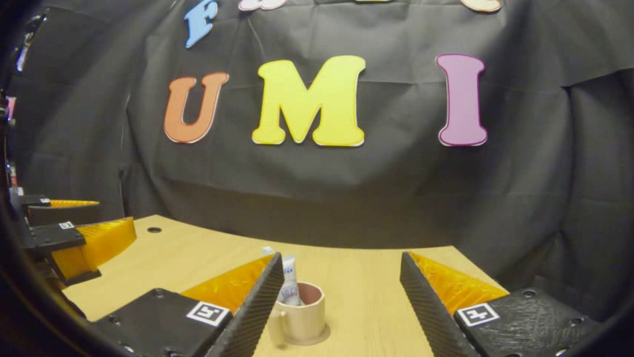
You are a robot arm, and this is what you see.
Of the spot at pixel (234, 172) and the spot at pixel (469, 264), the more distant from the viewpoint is the spot at pixel (234, 172).
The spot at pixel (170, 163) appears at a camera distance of 33.1 in.
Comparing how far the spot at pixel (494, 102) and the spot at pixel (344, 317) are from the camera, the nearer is the spot at pixel (344, 317).
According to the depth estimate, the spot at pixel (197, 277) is 18.7 in from the camera.
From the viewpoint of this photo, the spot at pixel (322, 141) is 26.9 in away.
